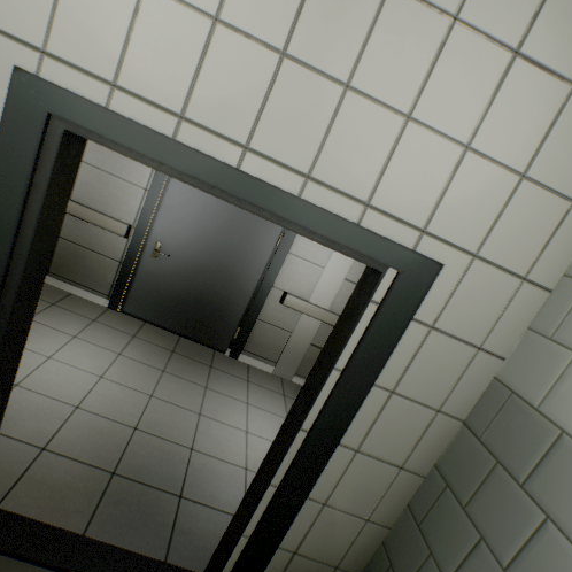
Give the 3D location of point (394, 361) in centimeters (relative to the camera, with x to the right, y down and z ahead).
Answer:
(46, 33, 163)

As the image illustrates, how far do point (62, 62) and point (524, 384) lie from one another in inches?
82.7

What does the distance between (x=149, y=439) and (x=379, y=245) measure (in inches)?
98.4

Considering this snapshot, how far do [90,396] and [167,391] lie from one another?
767mm

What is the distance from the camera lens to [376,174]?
1.42m

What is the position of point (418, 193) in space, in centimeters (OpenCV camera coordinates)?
(50, -35, 146)

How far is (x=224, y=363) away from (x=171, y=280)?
1.27m

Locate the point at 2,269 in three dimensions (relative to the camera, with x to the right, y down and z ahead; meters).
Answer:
(-1.12, -0.07, 1.36)

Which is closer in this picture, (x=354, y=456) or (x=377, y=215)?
(x=377, y=215)

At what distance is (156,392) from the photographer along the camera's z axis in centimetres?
351

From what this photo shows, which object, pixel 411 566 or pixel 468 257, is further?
pixel 411 566

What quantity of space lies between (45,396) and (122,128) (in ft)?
8.18

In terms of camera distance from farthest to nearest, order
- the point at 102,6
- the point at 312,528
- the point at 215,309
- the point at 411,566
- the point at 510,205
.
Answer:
1. the point at 215,309
2. the point at 312,528
3. the point at 411,566
4. the point at 510,205
5. the point at 102,6

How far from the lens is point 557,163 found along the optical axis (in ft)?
4.85

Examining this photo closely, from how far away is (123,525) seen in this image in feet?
7.10

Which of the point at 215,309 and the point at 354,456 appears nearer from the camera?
the point at 354,456

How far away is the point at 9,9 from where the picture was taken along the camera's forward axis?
46.1 inches

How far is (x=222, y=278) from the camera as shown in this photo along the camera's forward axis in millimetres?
4692

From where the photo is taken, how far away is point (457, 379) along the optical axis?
168 centimetres

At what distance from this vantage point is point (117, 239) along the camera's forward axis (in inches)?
176

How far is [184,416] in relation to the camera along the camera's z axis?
3.37 meters

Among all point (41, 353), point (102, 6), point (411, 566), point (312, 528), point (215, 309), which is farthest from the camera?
point (215, 309)

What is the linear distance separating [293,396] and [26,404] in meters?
3.00
